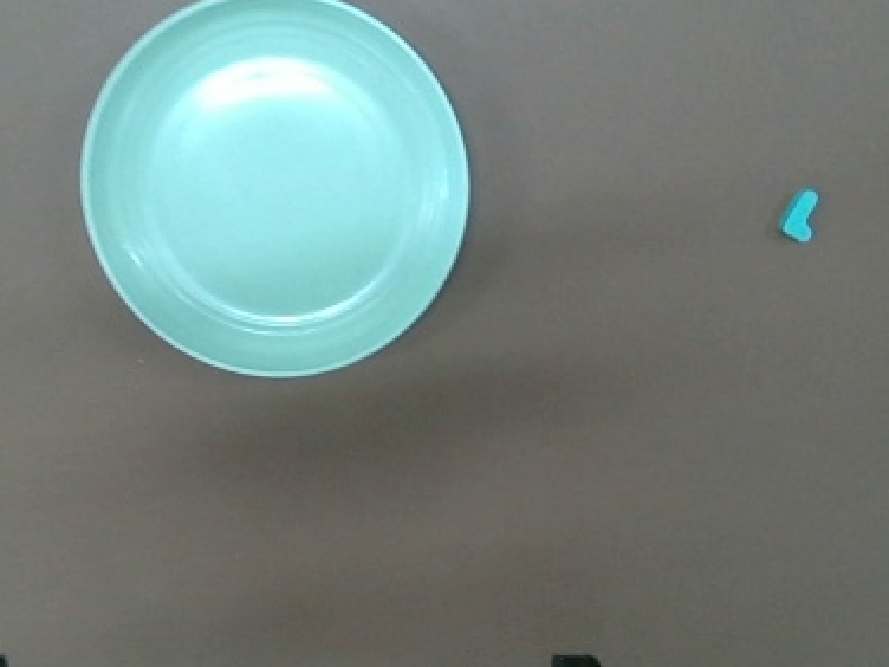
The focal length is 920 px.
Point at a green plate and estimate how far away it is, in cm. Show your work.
Location: (275, 183)
Edge pixels: (81, 183), (469, 183)
Span in pixels = 469 - 81 = 388 px
Physical span ~ 19.8 cm
Distance = focal length * physical span / span in pixels = 920 * 19.8 / 388 = 46.9 cm
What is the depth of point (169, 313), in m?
0.488
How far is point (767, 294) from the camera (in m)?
0.502
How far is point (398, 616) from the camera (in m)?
0.552
